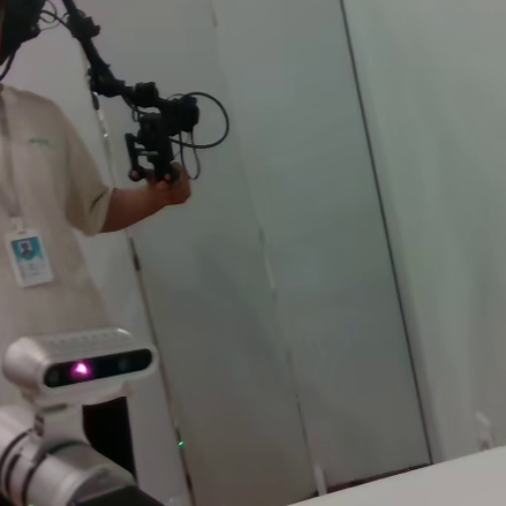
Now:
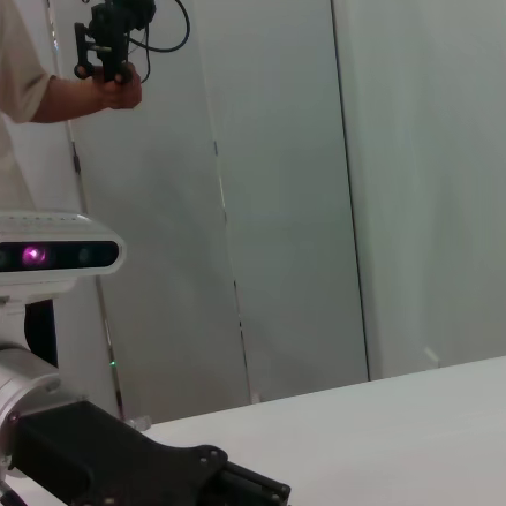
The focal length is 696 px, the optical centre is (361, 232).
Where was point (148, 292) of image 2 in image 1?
[208, 373]
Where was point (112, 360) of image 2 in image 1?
[179, 440]
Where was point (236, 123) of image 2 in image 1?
[279, 207]
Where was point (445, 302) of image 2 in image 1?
[489, 367]
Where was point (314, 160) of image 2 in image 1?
[354, 234]
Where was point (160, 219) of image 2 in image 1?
[215, 303]
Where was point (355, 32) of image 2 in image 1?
[381, 115]
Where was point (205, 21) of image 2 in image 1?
[244, 117]
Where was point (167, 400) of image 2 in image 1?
[234, 476]
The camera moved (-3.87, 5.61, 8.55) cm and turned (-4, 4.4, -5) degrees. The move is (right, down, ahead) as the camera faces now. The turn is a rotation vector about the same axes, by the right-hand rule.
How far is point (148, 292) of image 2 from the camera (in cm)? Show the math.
Match in image 1: (208, 373)
Lens distortion: small
Without the rotation = (208, 373) rotated by (4, -4.4, 5) degrees = (143, 309)
Shift in y = 309 - 292 = 17 px
Pixels from centre = 309 - 232 = 77 px
Depth = (focal length * move down - pixels from centre * move ahead) / shift = (696 * 5.61 - 77 * 8.55) / 17 = (3904.56 - 658.35) / 17 = 3246.21 / 17 = 191.0 cm
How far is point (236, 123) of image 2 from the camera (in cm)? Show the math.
Match in image 1: (279, 207)
Lens distortion: small
Without the rotation = (279, 207) rotated by (4, -4.4, 5) degrees = (228, 148)
Shift in y = 148 - 123 = 25 px
Pixels from centre = 148 - 232 = -84 px
Depth = (focal length * move down - pixels from centre * move ahead) / shift = (696 * 5.61 - (-84) * 8.55) / 25 = (3904.56 - (-718.2)) / 25 = 4622.76 / 25 = 184.9 cm
